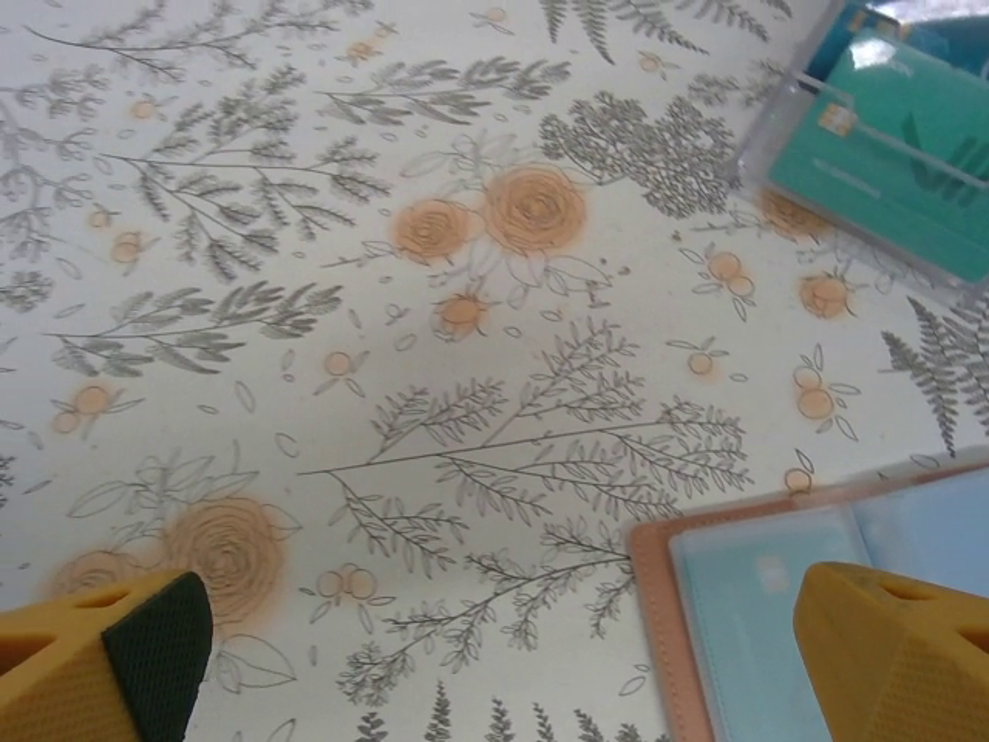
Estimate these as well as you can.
Query: Is the teal card at 924,104 found on the right side of the jaws from the camera's view? Return a boolean.
Result: True
Query: how far ahead along the gripper direction is the teal card at 924,104
Measure in cm.
Result: 16cm
Query: Using the camera on the wrist, should the hand be nudged up or down to point right at the teal card at 924,104?
Result: Up
